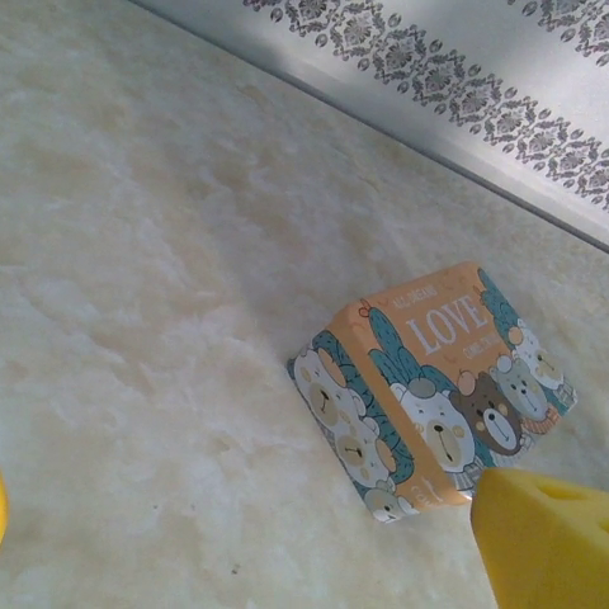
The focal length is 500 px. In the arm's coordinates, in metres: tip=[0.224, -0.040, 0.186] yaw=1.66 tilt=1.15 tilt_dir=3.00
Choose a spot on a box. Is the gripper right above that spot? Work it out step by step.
Box: pixel (428, 383)
Going straight down, the gripper lands at: (58, 595)
Gap right in the image ≈ 0.177 m
Gap up in the image ≈ 0.112 m
Image right, in the arm's axes = (cos(yaw), sin(yaw)) = (cos(1.66), sin(1.66)) = (-0.089, 0.996)
Image up, in the arm's axes = (-sin(yaw), cos(yaw)) = (-0.996, -0.089)
Move = gap right · image right + gap up · image up = 0.177 · (-0.089, 0.996) + 0.112 · (-0.996, -0.089) = (-0.127, 0.166) m
Goal = tip + move = (0.224, -0.040) + (-0.127, 0.166) = (0.097, 0.126) m
Length of the move = √((-0.127)² + 0.166²) = 0.209 m
Lined up (within 0.02 m)? 0.209 ≥ 0.02, so no
